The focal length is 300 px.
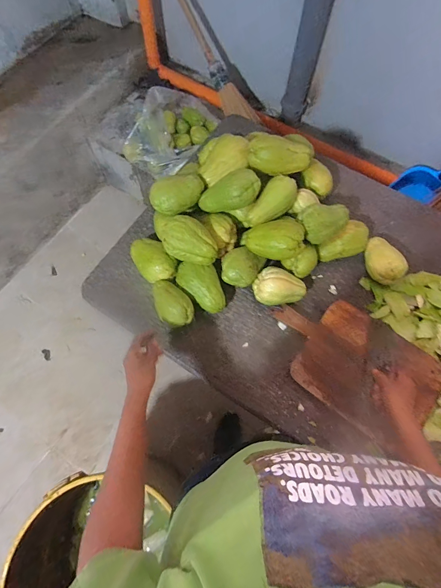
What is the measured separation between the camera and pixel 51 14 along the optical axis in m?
1.418

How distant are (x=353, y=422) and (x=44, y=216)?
1.550 metres

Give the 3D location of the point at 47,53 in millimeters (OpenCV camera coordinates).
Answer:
(-809, -1122, 1422)

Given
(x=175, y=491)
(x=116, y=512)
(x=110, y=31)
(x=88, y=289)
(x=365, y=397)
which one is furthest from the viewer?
(x=110, y=31)

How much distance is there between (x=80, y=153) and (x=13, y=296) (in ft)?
2.487

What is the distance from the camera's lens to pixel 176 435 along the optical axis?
1215mm

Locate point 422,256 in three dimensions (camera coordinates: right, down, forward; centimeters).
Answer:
(54.1, -10.2, 81.4)

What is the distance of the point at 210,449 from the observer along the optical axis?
48.34 inches

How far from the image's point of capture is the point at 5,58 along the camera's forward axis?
4.434 feet

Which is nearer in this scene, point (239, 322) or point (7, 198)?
point (239, 322)

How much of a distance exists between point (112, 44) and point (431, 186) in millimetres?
1516

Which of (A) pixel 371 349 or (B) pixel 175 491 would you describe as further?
(B) pixel 175 491

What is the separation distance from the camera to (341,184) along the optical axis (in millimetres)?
908

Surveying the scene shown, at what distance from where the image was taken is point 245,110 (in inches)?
50.66

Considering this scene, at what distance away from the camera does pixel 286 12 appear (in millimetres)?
1066

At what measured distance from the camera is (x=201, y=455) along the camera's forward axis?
121.2 centimetres

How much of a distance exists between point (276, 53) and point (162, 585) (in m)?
1.544

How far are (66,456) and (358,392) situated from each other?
3.961 ft

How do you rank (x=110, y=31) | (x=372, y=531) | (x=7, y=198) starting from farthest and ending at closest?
(x=110, y=31), (x=7, y=198), (x=372, y=531)

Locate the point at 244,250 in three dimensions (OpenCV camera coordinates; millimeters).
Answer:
(58, -105, 736)

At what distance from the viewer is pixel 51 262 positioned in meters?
1.524

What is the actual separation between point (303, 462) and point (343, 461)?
0.132 feet

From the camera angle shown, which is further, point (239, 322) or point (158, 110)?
point (158, 110)
